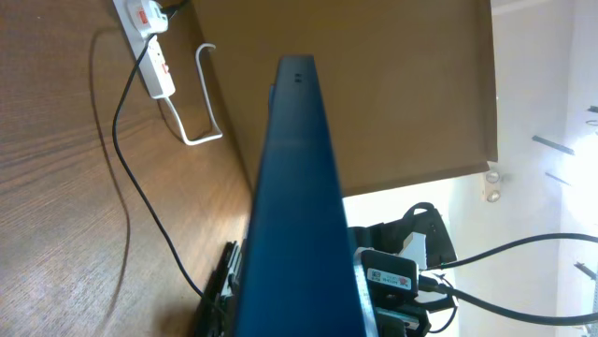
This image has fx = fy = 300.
Is the spot at (239,116) in excess of 2m from the lens?
(A) No
(B) Yes
A
Determine whether the spot at (531,119) or the socket located at (157,62) is closer to the camera.
(A) the socket located at (157,62)
(B) the spot at (531,119)
A
From where the camera is, is the spot at (537,290) the more distant one compared to the spot at (173,258)?
(A) No
(B) Yes
B
What is the true 3D distance from the spot at (239,116) to the socket located at (157,62)?
(A) 0.1m
(B) 0.9m
(C) 0.5m
(D) 0.2m
C
I'd like the distance from the camera to the spot at (480,203).
(A) 1.6m
(B) 3.0m
B
